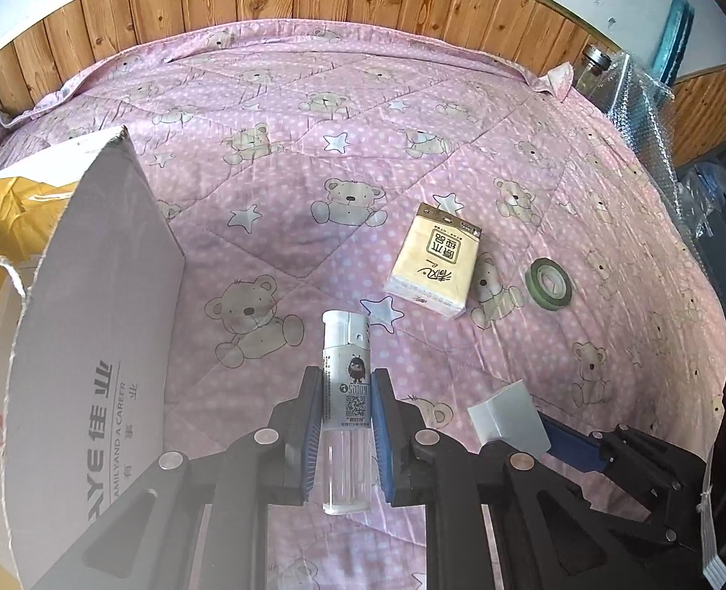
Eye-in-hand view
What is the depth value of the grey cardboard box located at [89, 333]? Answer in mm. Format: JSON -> {"result_mm": 90}
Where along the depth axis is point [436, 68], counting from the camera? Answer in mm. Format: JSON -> {"result_mm": 435}
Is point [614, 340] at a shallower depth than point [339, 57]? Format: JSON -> {"result": true}
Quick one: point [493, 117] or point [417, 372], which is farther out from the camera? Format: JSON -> {"result": "point [493, 117]"}
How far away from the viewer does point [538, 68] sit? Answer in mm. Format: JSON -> {"result_mm": 497}
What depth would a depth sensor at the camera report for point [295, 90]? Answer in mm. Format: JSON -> {"result_mm": 334}
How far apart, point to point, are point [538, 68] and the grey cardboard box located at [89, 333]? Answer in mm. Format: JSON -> {"result_mm": 849}
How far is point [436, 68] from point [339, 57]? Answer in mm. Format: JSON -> {"result_mm": 171}
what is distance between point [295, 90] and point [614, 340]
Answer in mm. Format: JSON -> {"result_mm": 465}
